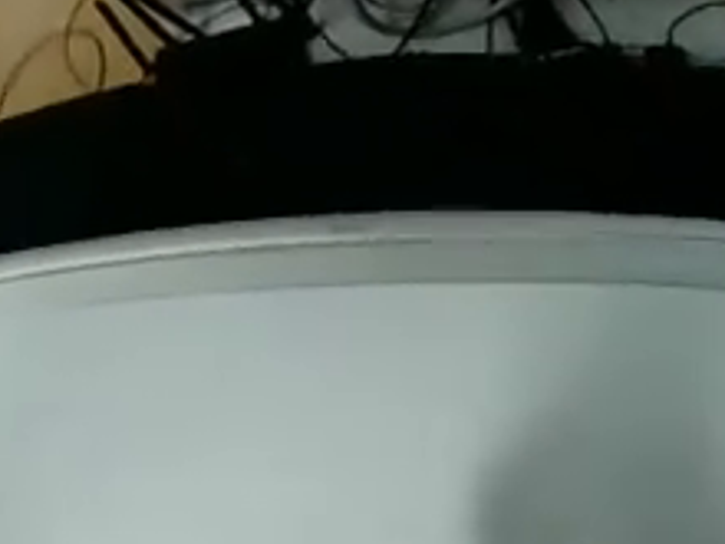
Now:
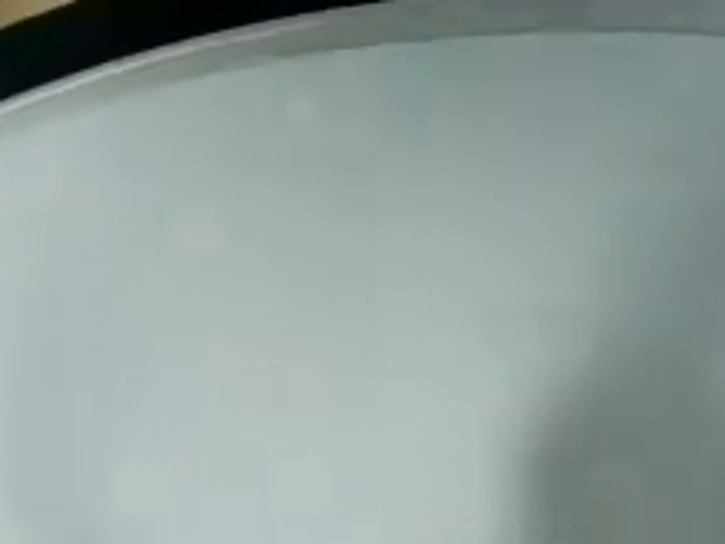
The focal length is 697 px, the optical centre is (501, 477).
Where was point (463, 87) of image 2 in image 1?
[203, 378]
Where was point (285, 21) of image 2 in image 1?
[32, 262]
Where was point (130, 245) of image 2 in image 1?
out of view
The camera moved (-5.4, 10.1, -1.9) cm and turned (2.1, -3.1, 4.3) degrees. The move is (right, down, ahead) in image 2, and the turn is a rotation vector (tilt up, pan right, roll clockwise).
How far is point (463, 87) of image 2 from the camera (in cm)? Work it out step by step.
Match in image 1: (203, 378)
Lens distortion: too large to triangulate
Depth by eye ≈ 18.0 cm
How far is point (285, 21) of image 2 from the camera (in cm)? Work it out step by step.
Match in image 1: (32, 262)
Lens distortion: too large to triangulate
Depth by eye ≈ 17.8 cm
